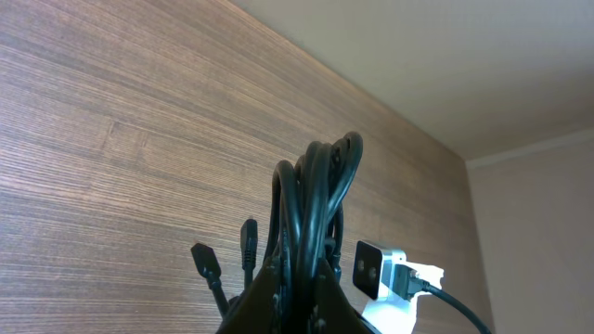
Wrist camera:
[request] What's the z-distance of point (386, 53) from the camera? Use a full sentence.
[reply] The depth of point (386, 53) is 59.6 cm.
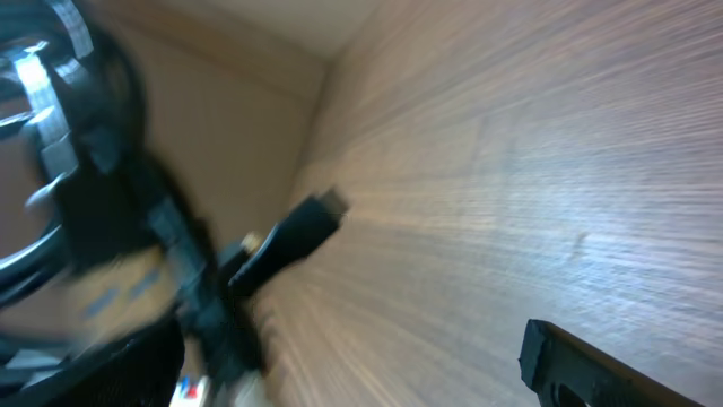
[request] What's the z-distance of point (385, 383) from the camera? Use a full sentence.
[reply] The depth of point (385, 383) is 30.7 cm.
